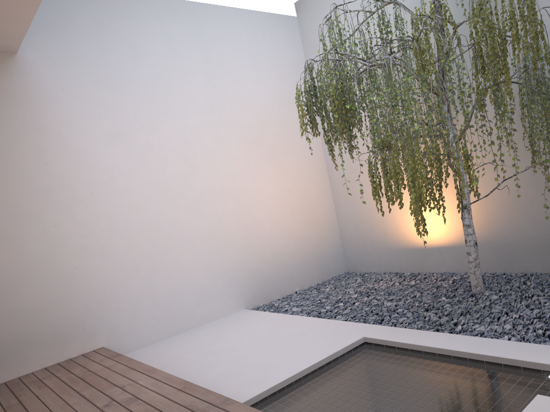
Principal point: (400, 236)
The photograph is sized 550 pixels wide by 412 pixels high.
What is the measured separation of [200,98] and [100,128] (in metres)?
0.98

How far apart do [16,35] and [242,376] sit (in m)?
2.97

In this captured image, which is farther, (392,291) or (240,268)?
(240,268)

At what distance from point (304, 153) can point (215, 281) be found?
1.85 m

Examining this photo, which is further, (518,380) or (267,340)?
(267,340)

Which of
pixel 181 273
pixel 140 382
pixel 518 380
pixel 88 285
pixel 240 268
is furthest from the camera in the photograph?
pixel 240 268

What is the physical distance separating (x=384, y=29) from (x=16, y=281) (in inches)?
138

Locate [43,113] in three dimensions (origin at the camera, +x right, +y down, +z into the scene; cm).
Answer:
(-291, -99, 364)

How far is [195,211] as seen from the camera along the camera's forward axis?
4505mm

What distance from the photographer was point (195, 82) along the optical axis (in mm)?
4548

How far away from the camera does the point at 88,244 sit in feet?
12.6

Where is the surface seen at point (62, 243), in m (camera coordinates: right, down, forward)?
(-2.78, 0.06, 3.70)

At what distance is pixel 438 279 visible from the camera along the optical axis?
4.55 metres

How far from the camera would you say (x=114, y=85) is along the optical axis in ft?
13.2

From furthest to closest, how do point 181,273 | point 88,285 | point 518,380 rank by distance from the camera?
point 181,273 → point 88,285 → point 518,380

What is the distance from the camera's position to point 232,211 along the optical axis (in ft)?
15.7

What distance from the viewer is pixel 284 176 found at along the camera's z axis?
17.3 ft

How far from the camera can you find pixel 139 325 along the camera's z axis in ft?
13.4

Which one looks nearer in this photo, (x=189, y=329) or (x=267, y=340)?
(x=267, y=340)

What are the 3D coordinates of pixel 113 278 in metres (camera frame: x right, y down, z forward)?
(-2.52, 0.37, 3.96)

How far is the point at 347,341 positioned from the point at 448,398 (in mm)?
1136

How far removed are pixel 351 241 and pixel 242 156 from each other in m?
1.67

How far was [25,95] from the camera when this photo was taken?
3.56 meters
